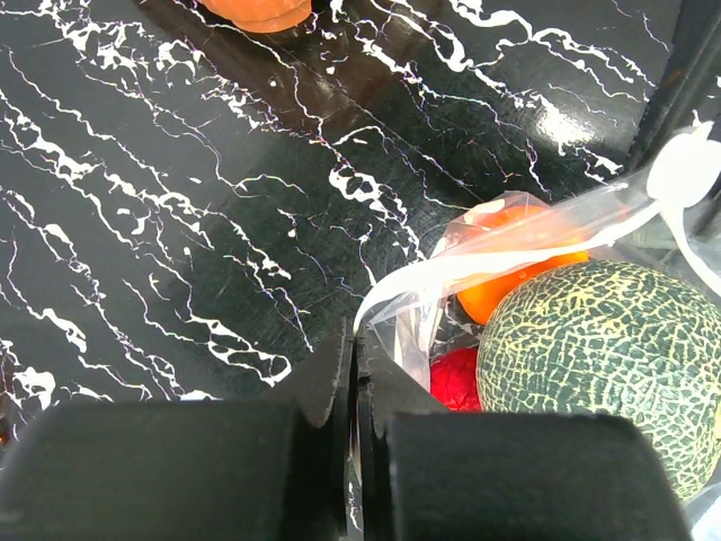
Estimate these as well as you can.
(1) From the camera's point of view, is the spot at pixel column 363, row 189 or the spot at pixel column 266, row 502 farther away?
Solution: The spot at pixel column 363, row 189.
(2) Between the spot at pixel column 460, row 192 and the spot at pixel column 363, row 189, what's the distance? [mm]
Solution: Roughly 75 mm.
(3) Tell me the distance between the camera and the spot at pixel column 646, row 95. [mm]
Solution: Roughly 324 mm.
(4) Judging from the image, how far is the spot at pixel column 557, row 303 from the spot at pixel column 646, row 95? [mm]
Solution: Roughly 231 mm.
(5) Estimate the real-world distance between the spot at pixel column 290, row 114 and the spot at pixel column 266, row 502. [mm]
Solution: Roughly 361 mm.
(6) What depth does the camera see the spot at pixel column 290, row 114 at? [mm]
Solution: Roughly 357 mm.
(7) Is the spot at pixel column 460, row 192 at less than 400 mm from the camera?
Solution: Yep.
